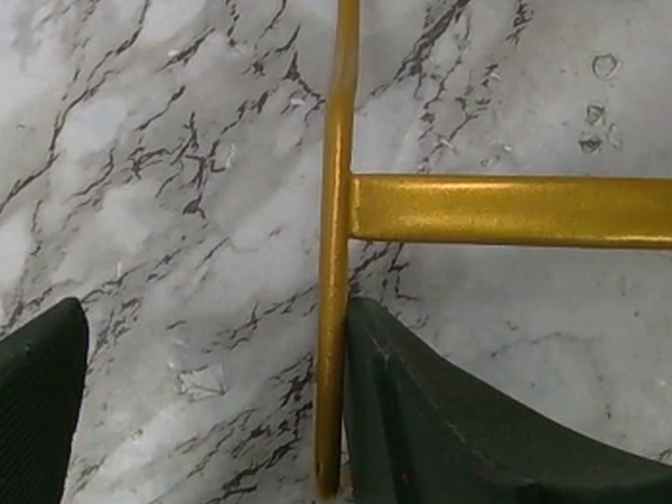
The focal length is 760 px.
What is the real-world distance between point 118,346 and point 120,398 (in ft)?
0.04

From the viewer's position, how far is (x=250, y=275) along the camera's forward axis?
7.27 inches

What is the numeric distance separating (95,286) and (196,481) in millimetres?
54

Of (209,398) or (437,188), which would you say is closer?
(437,188)

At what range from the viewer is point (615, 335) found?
0.18 metres

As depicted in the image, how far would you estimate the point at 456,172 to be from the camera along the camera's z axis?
0.600 ft

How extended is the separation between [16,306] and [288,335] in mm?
71

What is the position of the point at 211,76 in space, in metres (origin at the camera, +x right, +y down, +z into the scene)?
(-0.032, -0.045, 0.189)

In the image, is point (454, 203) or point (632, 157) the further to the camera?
point (632, 157)

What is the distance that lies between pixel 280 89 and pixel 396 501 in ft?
0.38

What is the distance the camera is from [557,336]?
0.586 feet

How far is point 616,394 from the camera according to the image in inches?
6.96

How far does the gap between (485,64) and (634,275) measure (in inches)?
2.32

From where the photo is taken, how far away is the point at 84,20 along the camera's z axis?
0.19m

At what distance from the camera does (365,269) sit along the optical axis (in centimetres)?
18.3

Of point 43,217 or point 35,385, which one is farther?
point 43,217

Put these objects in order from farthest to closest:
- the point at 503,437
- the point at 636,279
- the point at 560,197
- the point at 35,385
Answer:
the point at 636,279 → the point at 560,197 → the point at 35,385 → the point at 503,437

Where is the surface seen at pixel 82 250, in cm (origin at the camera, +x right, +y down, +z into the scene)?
(-6.5, 0.0, 18.8)

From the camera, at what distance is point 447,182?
0.444 feet

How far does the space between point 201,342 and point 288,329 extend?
0.071ft

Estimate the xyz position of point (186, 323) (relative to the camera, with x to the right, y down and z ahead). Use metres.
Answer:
(-0.037, 0.018, 0.185)

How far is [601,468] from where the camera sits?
69mm

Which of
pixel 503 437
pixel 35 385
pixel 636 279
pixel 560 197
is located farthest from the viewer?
pixel 636 279
